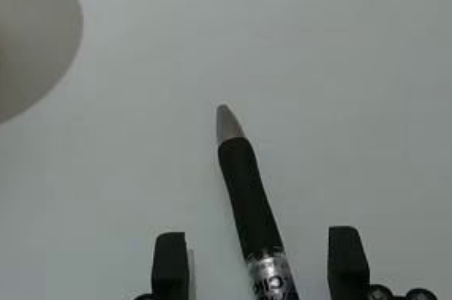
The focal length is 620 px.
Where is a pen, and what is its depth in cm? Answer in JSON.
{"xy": [274, 288], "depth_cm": 18.3}
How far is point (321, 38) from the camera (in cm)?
27.0
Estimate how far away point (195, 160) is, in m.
0.234
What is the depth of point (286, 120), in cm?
24.8
